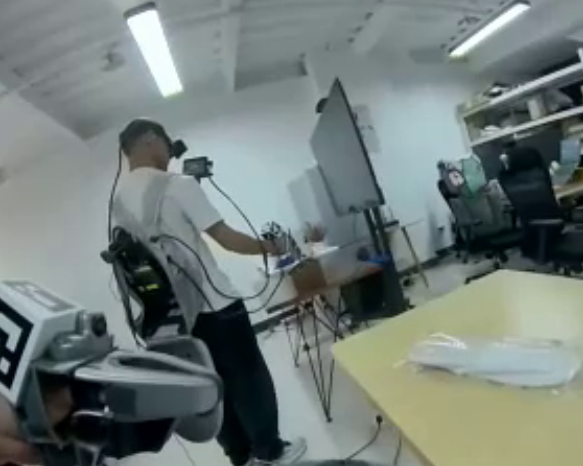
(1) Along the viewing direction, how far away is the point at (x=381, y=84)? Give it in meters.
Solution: The point at (x=381, y=84) sits about 3.745 meters away.
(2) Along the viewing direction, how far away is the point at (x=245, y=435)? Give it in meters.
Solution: The point at (x=245, y=435) sits about 1.284 meters away.
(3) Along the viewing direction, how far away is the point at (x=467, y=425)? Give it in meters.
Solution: The point at (x=467, y=425) sits about 0.318 meters away.
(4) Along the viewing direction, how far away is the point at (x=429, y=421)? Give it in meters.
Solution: The point at (x=429, y=421) sits about 0.357 meters away.
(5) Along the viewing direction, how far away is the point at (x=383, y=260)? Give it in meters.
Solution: The point at (x=383, y=260) sits about 2.073 meters away.
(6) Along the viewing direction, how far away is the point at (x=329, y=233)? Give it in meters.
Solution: The point at (x=329, y=233) sits about 3.073 meters away.
